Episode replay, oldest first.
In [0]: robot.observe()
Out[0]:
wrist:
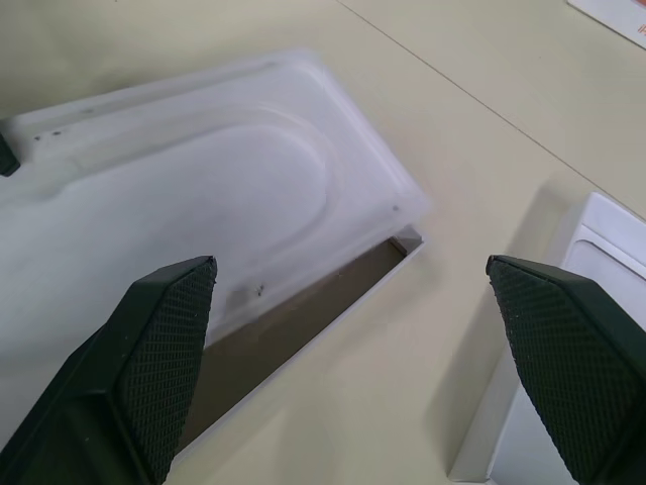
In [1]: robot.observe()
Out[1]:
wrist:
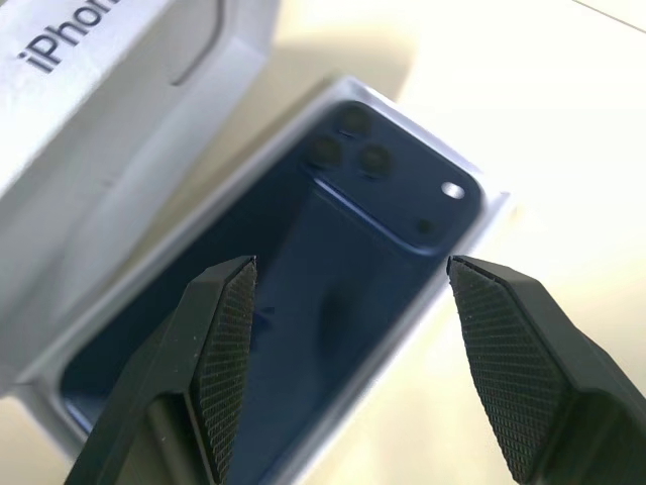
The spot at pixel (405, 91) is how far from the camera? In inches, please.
7.7
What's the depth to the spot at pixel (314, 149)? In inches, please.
6.6
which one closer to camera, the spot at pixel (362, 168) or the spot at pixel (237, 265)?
spot at pixel (237, 265)
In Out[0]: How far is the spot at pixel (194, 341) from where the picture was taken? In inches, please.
3.3
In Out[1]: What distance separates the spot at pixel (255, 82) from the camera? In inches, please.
7.7
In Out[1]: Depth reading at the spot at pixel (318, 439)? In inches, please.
4.9
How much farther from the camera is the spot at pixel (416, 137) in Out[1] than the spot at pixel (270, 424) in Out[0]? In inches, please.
1.2
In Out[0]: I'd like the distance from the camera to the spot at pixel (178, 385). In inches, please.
3.0
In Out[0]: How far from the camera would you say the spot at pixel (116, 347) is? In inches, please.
2.4
